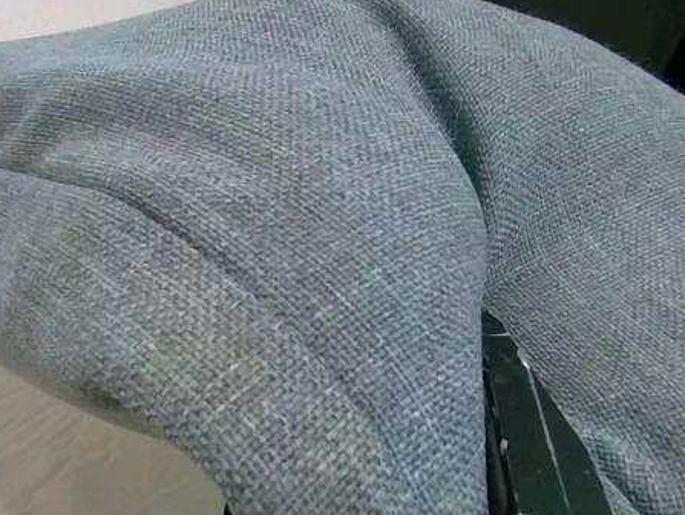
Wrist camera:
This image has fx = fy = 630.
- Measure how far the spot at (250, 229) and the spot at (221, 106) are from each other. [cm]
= 2.2
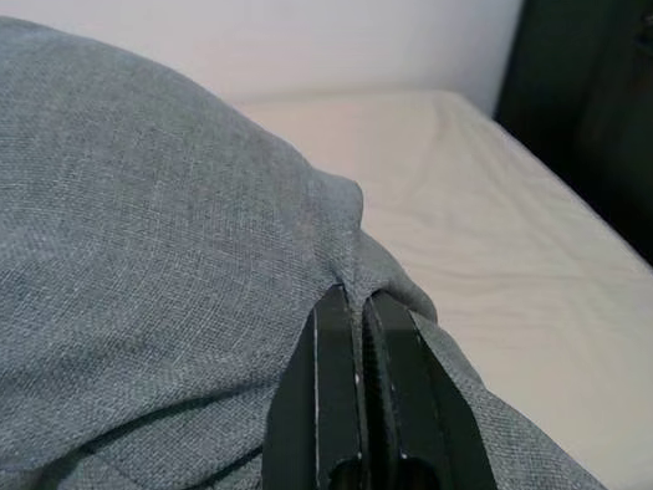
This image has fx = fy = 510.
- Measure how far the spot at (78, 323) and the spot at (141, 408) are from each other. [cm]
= 2.0
